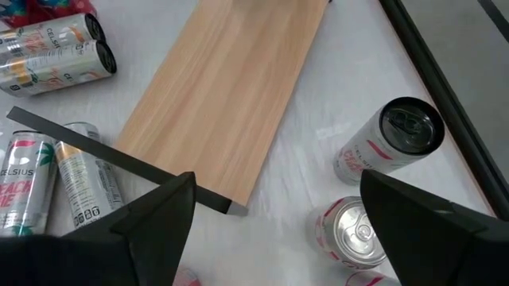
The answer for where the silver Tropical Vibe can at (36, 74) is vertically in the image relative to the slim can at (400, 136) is up.
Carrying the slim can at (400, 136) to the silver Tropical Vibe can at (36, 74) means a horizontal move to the left in the frame.
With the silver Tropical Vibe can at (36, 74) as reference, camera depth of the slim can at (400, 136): closer.
